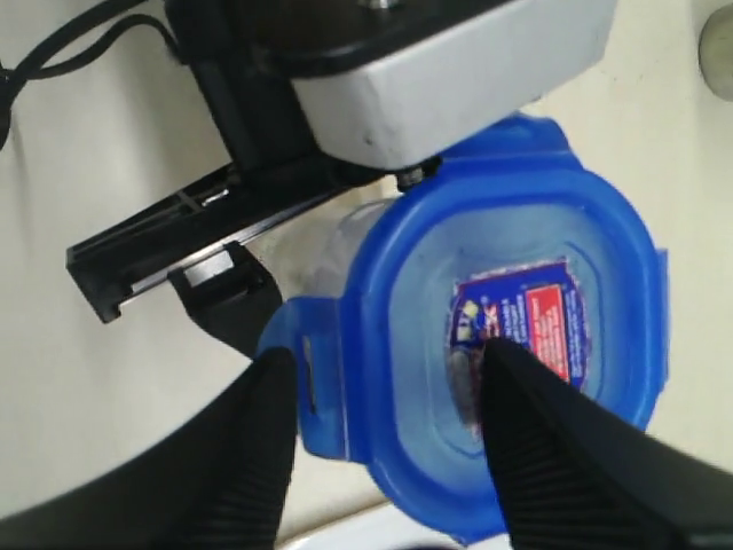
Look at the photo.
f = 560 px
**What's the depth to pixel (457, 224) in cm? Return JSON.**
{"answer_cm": 12.1}

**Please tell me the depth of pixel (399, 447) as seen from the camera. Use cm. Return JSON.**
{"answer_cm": 11.6}

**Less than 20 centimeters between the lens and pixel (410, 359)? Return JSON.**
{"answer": true}

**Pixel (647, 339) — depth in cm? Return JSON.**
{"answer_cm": 14.3}

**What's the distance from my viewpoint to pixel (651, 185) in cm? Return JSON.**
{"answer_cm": 40.0}

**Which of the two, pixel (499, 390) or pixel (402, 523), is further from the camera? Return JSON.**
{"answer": "pixel (402, 523)"}

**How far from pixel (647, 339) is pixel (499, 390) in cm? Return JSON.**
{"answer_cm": 6.3}

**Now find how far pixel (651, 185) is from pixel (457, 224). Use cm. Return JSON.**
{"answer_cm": 33.6}

